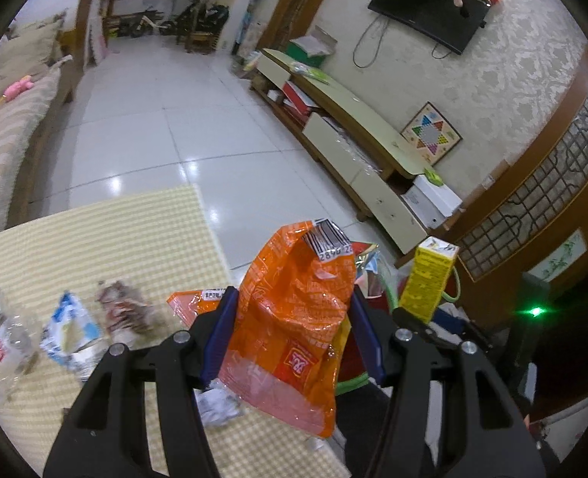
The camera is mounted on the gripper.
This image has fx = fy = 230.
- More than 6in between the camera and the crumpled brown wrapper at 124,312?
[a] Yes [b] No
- [a]
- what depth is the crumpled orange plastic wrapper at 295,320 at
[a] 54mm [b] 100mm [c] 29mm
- [b]
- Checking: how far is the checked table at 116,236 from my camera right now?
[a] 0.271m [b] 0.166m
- [a]
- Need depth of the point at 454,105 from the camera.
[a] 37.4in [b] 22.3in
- [a]
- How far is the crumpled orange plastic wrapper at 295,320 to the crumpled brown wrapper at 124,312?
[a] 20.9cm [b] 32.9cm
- [a]
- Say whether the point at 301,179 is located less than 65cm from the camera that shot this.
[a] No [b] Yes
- [a]
